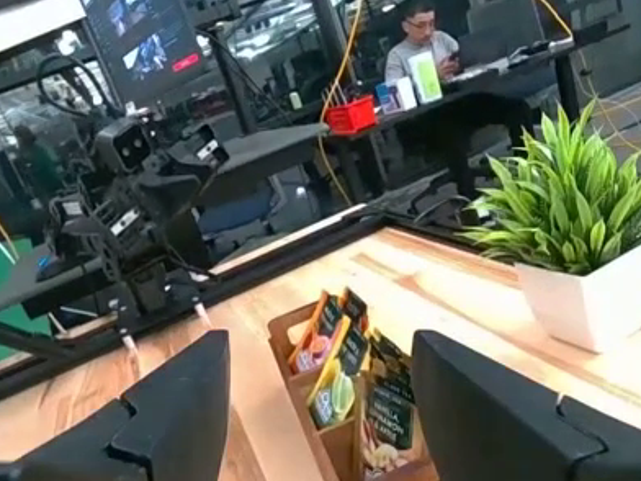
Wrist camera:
Is the desk at 532,64 less than 16 ft away from where the picture was taken? Yes.
Estimate how far from the lens the person at 417,38 is. I need it in feet. A rough figure will do. 11
Check: the spot at 589,336 nearer than 0.65 ft to camera? No.
